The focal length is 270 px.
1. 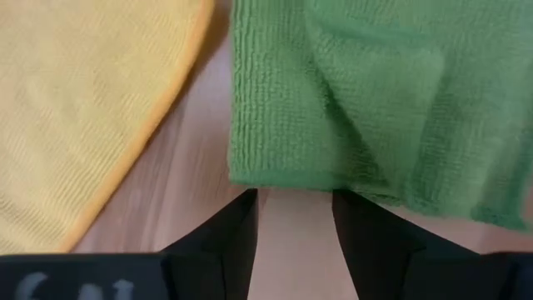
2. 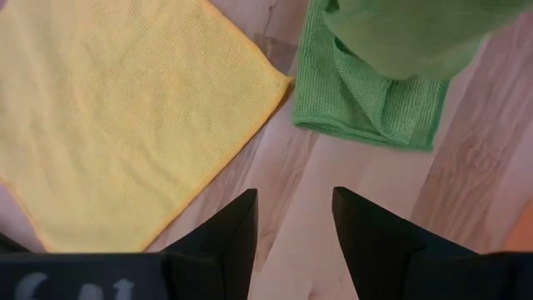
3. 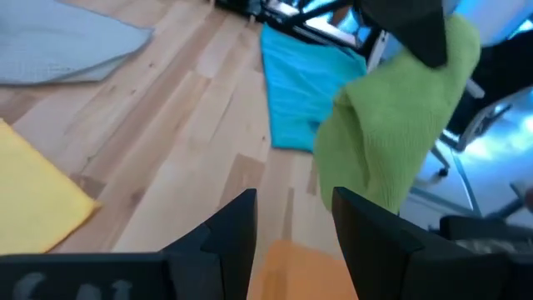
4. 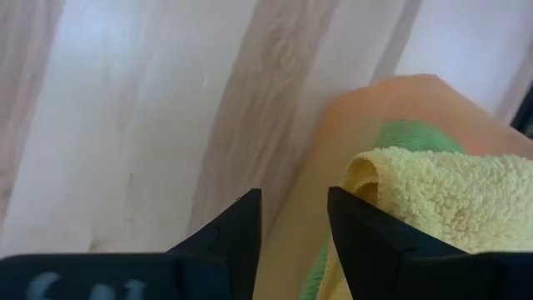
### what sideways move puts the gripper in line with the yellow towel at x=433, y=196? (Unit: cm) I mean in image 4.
right 4.4

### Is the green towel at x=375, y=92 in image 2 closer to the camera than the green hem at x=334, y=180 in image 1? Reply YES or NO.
NO

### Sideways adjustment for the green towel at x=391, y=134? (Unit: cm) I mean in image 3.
right 7.0

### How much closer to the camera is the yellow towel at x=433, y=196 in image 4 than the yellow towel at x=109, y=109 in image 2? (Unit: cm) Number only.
17.5

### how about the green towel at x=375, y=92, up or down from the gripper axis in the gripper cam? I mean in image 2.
up

